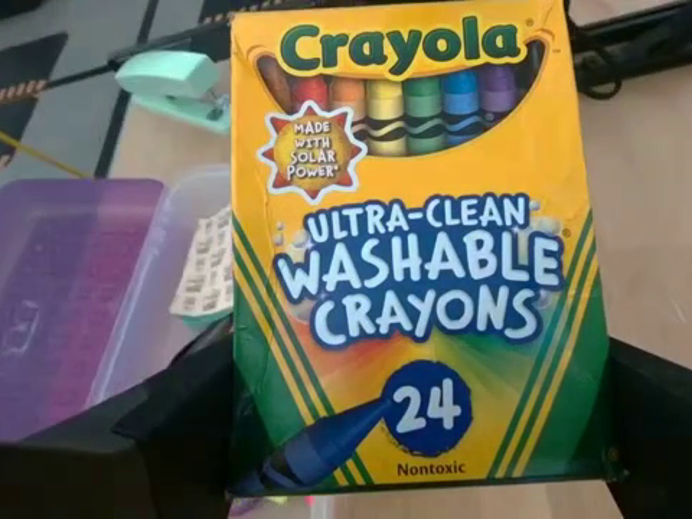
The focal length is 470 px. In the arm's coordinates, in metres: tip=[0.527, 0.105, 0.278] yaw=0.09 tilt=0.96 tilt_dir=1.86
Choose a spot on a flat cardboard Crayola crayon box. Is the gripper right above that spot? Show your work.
Flat cardboard Crayola crayon box: pixel (411, 245)
Going straight down, the gripper lands at: (414, 345)
Error right in the picture: about 0.006 m
Error up in the picture: about 0.008 m
Picture right, in the arm's axes = (cos(yaw), sin(yaw)) = (cos(0.09), sin(0.09)) = (0.996, 0.090)
Picture up, in the arm's axes = (-sin(yaw), cos(yaw)) = (-0.090, 0.996)
Move = error right * picture right + error up * picture up = 0.006 * (0.996, 0.090) + 0.008 * (-0.090, 0.996) = (0.005, 0.009) m
Target = tip + move = (0.527, 0.105) + (0.005, 0.009) = (0.532, 0.114) m
Length of the move = sqrt(0.005^2 + 0.009^2) = 0.010 m
Lined up (within 0.02 m)? 0.010 < 0.02, so yes
